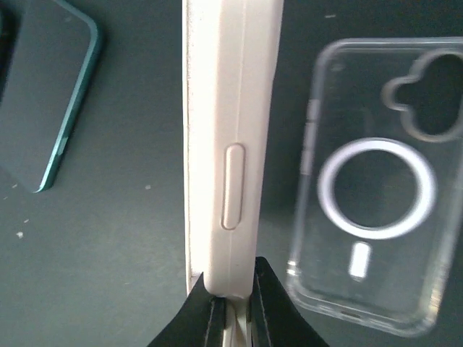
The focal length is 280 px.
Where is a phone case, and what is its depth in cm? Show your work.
Pixel: (378, 212)
Endpoints: (363, 324), (400, 38)
Apparent span = √((400 - 363)² + (324 - 38)²) = 288 px
Actual span ≈ 15.8 cm
Distance = focal length · actual span / apparent span = 280 · 15.8 / 288 = 15.4 cm
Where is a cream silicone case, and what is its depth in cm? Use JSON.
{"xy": [230, 35], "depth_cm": 4.4}
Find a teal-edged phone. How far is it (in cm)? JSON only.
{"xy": [58, 40], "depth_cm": 20.3}
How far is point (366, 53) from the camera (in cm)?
14.5
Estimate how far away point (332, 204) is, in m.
0.161
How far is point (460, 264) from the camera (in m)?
0.144
